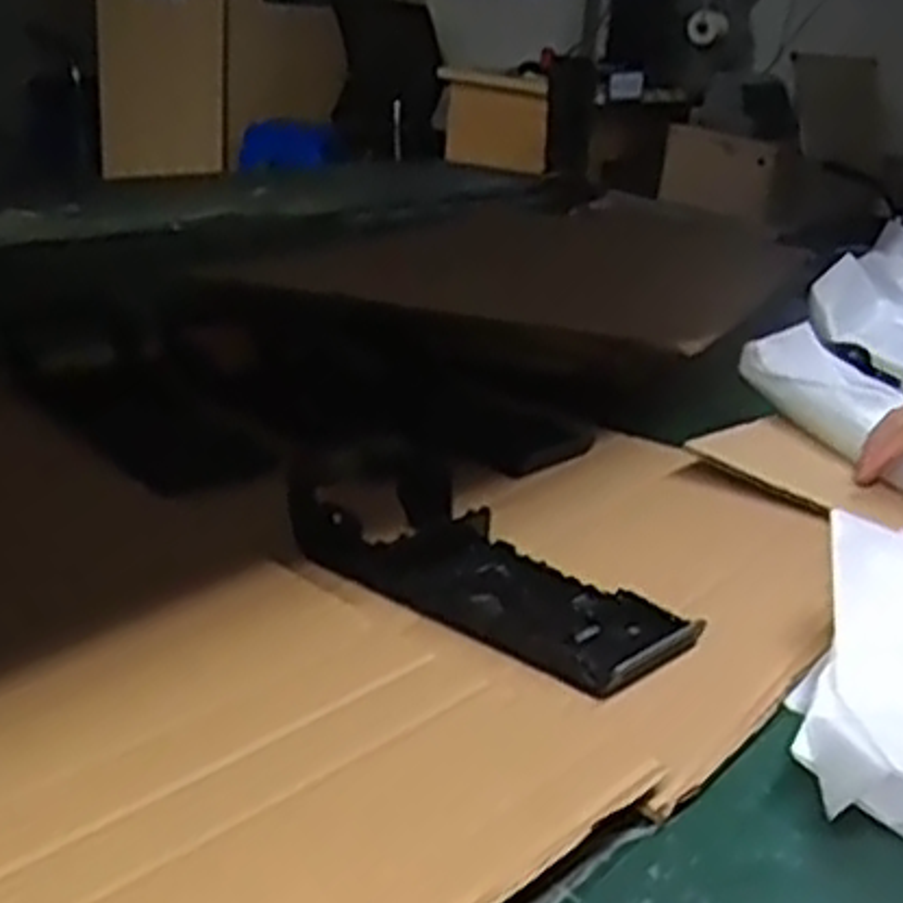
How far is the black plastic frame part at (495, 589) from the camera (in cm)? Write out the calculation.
Edge pixels: (288, 468), (681, 656)
Physical span ≈ 21.3 cm
Span in pixels = √((681 - 288)² + (656 - 468)²) = 436 px
Focal length ≈ 1240 px
Depth = focal length · physical span / span in pixels = 1240 · 21.3 / 436 = 60.6 cm
